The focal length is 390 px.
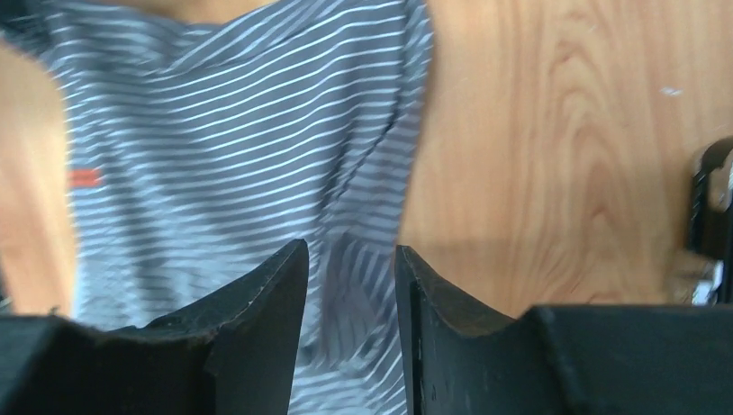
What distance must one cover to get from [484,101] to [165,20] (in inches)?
6.66

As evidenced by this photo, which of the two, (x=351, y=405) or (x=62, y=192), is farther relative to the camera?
(x=62, y=192)

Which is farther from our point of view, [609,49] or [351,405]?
[351,405]

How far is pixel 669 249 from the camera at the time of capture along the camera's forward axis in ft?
0.56

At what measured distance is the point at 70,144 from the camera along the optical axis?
22.0cm

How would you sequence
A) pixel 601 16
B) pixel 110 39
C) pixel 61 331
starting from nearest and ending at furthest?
pixel 61 331
pixel 601 16
pixel 110 39

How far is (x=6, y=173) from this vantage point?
25.3 cm

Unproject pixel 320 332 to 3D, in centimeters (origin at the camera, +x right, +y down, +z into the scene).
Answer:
(-2.4, 6.4, 19.7)

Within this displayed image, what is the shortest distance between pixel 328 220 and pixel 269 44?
9.4 cm

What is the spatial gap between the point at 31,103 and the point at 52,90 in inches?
0.74

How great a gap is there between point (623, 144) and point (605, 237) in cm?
4.2

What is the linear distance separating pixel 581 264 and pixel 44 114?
320 millimetres

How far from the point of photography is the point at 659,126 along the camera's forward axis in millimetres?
166

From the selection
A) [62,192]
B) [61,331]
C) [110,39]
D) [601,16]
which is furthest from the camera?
[62,192]

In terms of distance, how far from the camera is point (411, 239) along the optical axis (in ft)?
0.65

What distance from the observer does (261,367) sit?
0.272 feet

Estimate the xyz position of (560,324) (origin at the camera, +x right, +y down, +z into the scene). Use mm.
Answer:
(17, 10, 33)

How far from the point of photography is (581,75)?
170 mm

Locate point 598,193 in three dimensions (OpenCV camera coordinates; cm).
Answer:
(10.6, -0.6, 17.5)

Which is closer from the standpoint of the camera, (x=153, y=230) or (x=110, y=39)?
(x=110, y=39)

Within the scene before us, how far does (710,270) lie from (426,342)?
134mm

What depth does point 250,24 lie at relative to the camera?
0.633 feet

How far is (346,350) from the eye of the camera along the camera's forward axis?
0.20 metres
